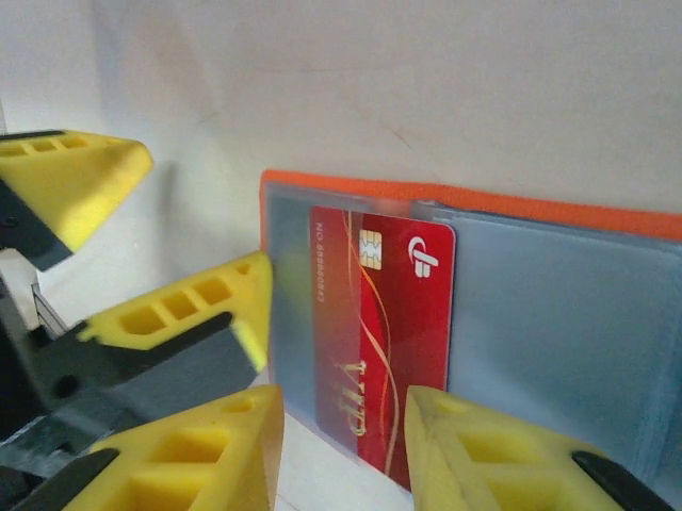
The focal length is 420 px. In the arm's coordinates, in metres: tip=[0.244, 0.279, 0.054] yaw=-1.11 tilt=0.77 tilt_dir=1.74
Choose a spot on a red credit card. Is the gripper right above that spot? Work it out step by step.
Red credit card: at (400, 319)
Going straight down, the gripper lands at: (431, 349)
Gap right in the picture ≈ -0.012 m
Gap up in the picture ≈ 0.006 m
Picture right, in the arm's axes = (cos(yaw), sin(yaw)) = (cos(-1.11), sin(-1.11)) = (0.445, -0.896)
Picture up, in the arm's axes = (-sin(yaw), cos(yaw)) = (0.896, 0.445)
Move = gap right · picture right + gap up · picture up = -0.012 · (0.445, -0.896) + 0.006 · (0.896, 0.445) = (0.000, 0.013) m
Target = tip + move = (0.244, 0.279) + (0.000, 0.013) = (0.244, 0.292) m
Length of the move = √(0.000² + 0.013²) = 0.013 m
Lined up (within 0.02 m)? 0.013 < 0.02, so yes
